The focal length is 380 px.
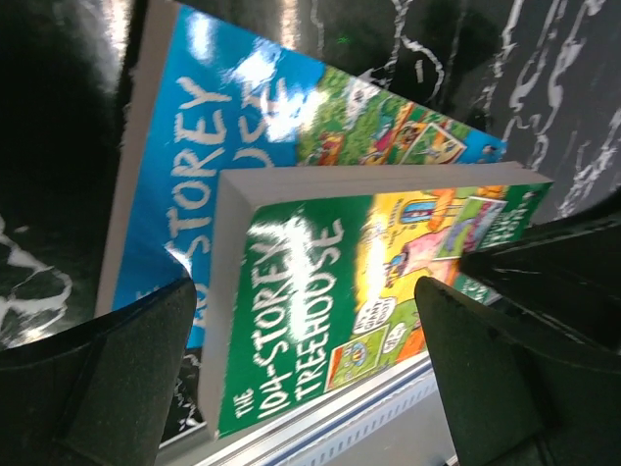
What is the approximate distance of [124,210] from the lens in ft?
0.41

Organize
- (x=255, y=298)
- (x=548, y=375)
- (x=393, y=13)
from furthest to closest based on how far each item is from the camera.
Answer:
(x=393, y=13) → (x=255, y=298) → (x=548, y=375)

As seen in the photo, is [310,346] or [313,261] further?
[310,346]

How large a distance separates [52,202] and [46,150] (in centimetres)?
1.8

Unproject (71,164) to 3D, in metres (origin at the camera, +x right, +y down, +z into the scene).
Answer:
(-0.079, -0.023, 0.126)

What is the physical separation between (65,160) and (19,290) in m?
0.05

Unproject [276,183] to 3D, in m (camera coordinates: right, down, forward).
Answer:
(-0.012, -0.017, 0.131)

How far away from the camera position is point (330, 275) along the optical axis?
0.16 meters

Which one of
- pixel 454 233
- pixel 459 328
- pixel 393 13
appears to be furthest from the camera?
pixel 454 233

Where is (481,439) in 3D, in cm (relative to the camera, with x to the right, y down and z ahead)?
(4.3, 5.1, 9.4)

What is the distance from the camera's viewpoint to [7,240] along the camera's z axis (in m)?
0.13

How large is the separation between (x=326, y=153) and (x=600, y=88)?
282 mm

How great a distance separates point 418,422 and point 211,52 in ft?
1.68

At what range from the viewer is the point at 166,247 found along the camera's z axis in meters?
0.14

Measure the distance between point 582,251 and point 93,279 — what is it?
221mm

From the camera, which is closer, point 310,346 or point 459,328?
point 459,328

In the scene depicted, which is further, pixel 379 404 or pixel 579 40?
pixel 379 404

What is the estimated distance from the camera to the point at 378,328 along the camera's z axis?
203 millimetres

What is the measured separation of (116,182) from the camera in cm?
13.6

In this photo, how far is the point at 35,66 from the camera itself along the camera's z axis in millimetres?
108

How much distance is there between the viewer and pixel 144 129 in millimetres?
114

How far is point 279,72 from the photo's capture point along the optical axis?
123 millimetres

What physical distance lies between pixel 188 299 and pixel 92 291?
0.146 ft
